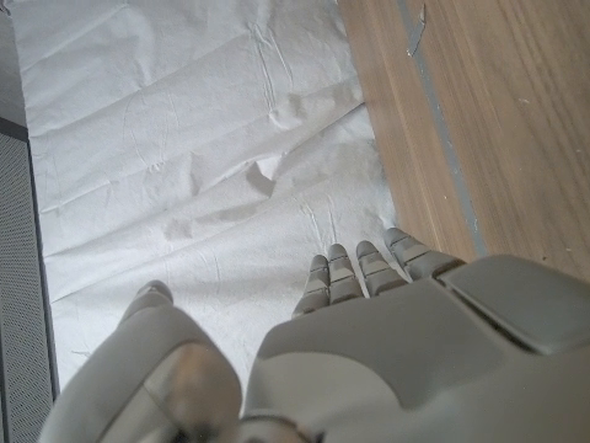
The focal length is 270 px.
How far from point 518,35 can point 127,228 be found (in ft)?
2.248

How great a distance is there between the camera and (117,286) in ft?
1.914

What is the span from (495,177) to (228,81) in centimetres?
57.1

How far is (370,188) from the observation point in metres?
0.561

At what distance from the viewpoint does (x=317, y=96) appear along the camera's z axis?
1.950 feet

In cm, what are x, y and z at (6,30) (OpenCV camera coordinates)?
(-97.3, -59.2, 85.6)

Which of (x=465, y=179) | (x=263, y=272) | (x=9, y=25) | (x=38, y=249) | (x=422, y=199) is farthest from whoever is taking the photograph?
(x=38, y=249)

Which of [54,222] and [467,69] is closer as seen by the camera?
[467,69]

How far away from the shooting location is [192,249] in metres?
0.569

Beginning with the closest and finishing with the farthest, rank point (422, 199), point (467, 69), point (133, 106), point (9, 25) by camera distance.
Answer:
point (467, 69) < point (422, 199) < point (133, 106) < point (9, 25)

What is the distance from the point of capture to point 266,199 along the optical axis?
0.572 m

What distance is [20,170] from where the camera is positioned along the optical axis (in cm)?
119.7

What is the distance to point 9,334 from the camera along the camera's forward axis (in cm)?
100.7

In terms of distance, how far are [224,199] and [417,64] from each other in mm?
406

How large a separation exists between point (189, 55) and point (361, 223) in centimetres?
53.7

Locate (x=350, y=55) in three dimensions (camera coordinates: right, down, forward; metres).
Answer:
(0.111, -0.312, 0.592)

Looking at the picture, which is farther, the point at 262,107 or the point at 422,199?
the point at 262,107

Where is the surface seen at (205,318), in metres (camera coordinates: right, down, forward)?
(-0.187, 0.184, 0.541)

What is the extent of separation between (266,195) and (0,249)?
1.304 m

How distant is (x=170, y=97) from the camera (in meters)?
0.639

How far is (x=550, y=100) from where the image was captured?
160mm

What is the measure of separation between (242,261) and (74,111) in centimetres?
59.2

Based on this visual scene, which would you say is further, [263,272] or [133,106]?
[133,106]
